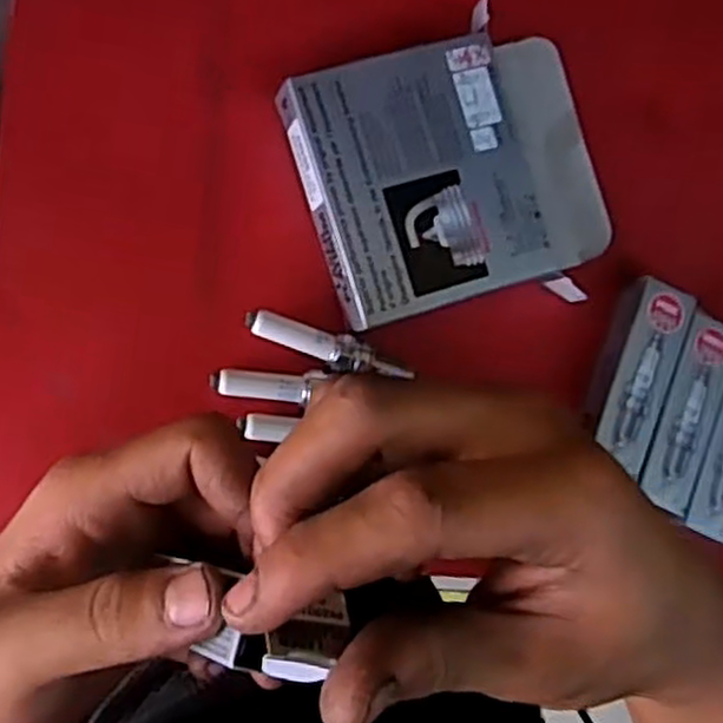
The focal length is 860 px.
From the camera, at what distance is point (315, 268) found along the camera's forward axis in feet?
1.17

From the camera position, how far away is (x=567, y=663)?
0.22 m

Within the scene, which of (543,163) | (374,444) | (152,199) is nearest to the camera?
(374,444)

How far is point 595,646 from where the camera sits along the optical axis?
222mm

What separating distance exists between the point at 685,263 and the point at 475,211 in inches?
4.67

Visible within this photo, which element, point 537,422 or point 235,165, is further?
point 235,165

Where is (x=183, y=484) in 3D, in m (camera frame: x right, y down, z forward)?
(-0.050, 0.034, 0.240)

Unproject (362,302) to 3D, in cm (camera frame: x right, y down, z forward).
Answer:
(0.0, -2.3, 33.9)

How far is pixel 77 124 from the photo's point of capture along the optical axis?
0.33m

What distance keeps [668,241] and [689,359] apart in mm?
62

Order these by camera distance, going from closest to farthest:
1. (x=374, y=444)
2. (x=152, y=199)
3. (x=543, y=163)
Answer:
(x=374, y=444) → (x=152, y=199) → (x=543, y=163)

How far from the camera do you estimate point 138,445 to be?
0.24m

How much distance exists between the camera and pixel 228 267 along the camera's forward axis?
0.35m

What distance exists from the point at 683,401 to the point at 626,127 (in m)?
0.13

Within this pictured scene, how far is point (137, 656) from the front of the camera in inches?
8.35

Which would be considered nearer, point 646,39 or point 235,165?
point 235,165

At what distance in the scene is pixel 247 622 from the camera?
19.5cm

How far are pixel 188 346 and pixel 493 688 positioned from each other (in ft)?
0.61

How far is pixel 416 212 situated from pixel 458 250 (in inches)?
0.88

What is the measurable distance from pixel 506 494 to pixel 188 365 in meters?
0.18

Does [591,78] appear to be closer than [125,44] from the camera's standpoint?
No

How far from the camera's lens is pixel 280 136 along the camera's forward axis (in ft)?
1.17

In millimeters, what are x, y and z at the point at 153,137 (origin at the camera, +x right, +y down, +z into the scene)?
(-84, -90, 343)
